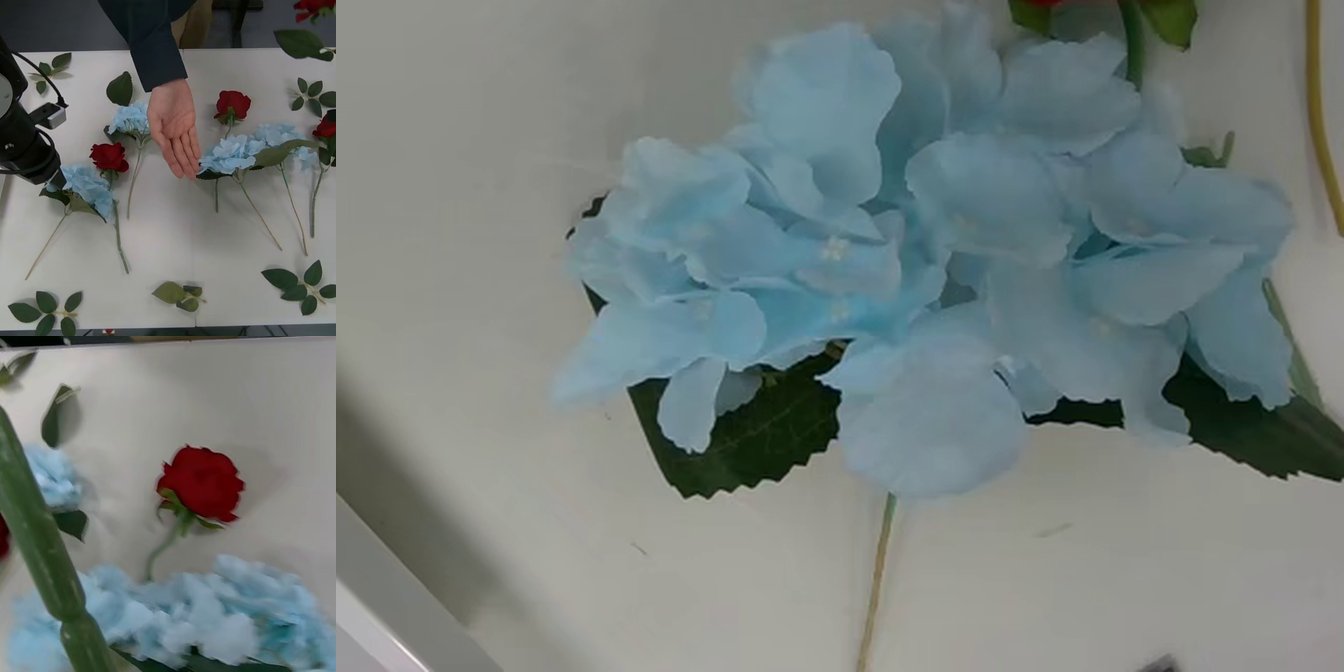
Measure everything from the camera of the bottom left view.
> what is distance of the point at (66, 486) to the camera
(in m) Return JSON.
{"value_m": 0.420}
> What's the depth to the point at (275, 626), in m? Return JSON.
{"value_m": 0.253}
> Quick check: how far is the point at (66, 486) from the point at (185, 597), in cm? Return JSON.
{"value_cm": 22.6}
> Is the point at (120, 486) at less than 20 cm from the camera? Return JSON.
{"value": false}
